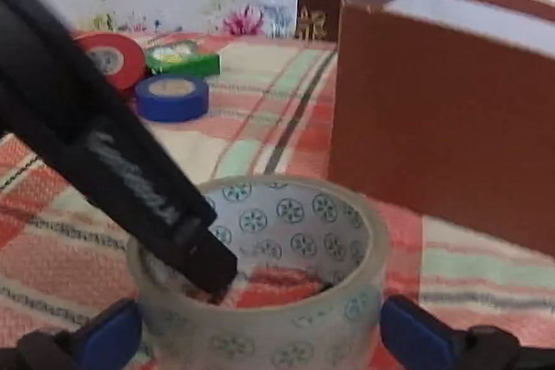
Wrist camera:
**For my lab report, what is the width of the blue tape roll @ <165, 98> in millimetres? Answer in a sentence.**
It measures about 52 mm.

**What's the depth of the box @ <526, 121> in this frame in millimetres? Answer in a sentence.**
That's 183 mm.

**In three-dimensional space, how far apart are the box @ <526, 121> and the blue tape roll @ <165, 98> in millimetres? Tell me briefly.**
Around 232 mm, point to point.

